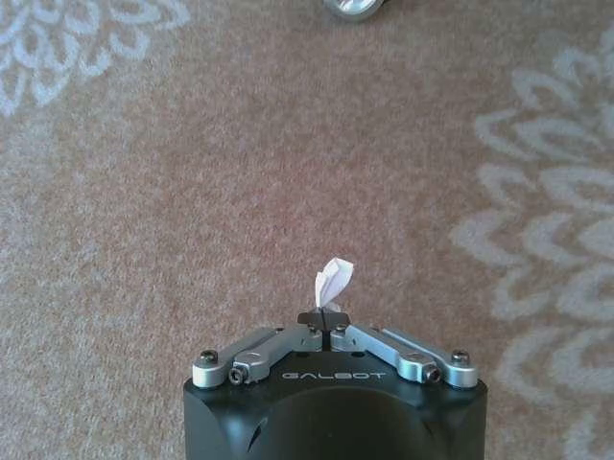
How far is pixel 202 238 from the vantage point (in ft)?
0.909

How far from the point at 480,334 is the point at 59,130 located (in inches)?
14.94

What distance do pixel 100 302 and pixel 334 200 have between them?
0.606ft

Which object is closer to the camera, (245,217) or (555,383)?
(555,383)

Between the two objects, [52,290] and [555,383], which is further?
[52,290]

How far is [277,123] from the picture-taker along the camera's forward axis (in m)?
0.307

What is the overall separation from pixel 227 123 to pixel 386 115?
13.0cm

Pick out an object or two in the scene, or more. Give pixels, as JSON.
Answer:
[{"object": "paper scrap", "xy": [333, 280]}]

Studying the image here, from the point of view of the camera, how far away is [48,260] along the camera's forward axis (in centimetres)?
28.7

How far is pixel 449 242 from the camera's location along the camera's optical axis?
9.79 inches

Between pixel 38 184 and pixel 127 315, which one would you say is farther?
pixel 38 184

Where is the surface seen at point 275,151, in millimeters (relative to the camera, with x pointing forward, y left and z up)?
(297, 20, 65)

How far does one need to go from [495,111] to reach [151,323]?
296 mm

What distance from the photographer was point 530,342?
0.730 feet

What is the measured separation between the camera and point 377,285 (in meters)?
0.246

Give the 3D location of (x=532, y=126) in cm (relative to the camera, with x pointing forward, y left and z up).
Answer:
(27.2, -17.0, 7.9)

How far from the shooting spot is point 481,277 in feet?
0.783

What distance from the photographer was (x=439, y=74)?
0.988 ft
